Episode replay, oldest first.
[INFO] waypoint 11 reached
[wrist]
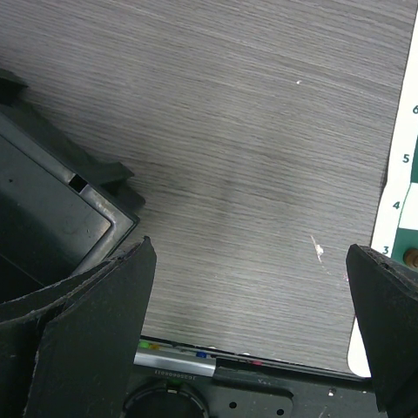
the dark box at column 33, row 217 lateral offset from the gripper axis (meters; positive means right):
-0.16
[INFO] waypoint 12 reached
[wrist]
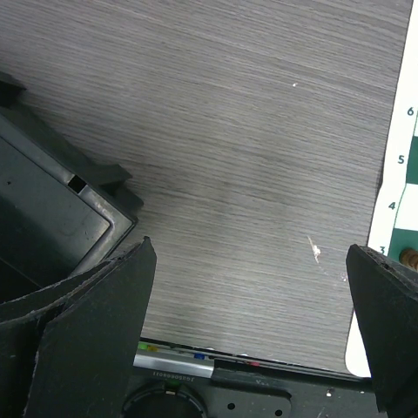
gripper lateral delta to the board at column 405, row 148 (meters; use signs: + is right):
0.12
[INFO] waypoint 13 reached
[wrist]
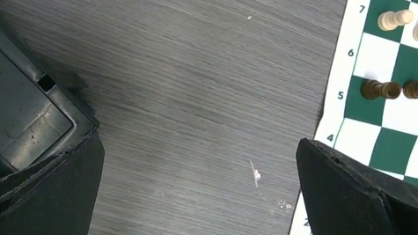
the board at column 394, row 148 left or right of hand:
right
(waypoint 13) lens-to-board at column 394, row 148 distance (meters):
0.30
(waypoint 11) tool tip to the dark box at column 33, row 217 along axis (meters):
0.07
